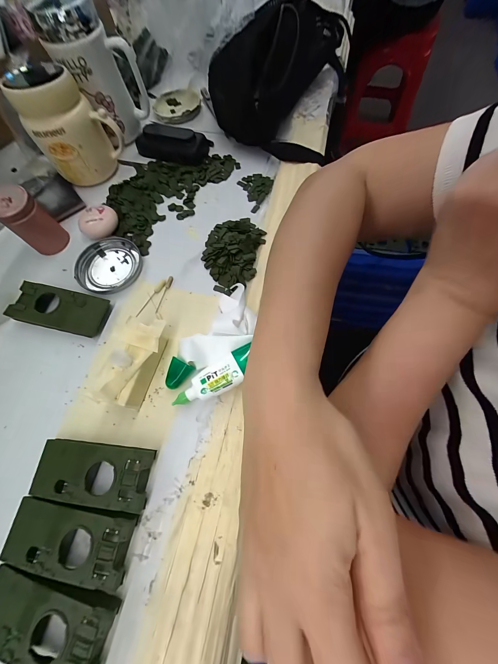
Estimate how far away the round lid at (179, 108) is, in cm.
41.2
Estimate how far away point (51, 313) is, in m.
0.266
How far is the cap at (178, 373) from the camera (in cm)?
24.7
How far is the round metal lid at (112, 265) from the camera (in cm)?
30.7
